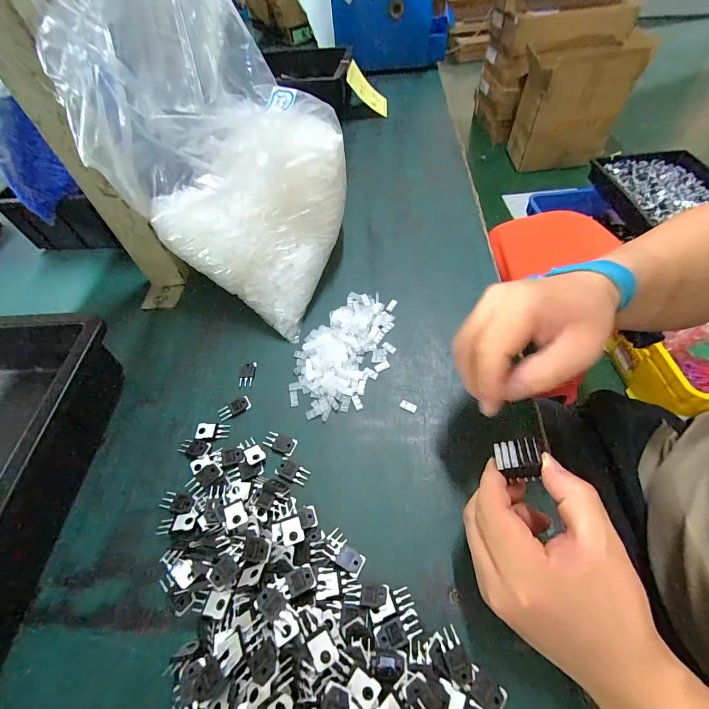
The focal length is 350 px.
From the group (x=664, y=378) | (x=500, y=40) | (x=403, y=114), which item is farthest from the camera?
(x=500, y=40)

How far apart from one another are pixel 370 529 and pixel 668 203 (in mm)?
1711

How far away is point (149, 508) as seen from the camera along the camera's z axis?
301mm

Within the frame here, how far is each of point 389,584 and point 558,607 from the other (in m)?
0.114

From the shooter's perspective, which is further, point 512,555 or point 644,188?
point 644,188

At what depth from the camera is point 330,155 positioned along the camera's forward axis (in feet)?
1.249

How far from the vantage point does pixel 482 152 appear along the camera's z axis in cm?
207.9

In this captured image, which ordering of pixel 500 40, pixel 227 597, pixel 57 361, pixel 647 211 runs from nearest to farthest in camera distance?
pixel 227 597, pixel 57 361, pixel 647 211, pixel 500 40

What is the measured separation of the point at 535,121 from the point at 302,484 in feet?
7.481

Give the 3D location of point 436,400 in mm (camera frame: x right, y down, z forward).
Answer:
(80, 45, 339)

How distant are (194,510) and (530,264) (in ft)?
3.266

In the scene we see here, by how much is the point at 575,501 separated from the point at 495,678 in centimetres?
12.6

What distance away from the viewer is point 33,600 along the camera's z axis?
27.1 cm

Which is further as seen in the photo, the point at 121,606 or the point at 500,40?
the point at 500,40

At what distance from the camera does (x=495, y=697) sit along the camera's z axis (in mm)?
215

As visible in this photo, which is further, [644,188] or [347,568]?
[644,188]

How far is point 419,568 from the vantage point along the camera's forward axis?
26.0cm

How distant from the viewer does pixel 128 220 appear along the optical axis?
39.8cm

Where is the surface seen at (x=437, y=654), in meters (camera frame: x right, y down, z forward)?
(0.054, 0.195, 0.225)

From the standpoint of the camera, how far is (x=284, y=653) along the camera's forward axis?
21.1 cm

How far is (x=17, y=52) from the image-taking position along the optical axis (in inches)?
10.84

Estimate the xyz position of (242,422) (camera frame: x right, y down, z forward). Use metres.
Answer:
(-0.110, 0.067, 0.340)

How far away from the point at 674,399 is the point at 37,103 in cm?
133.8
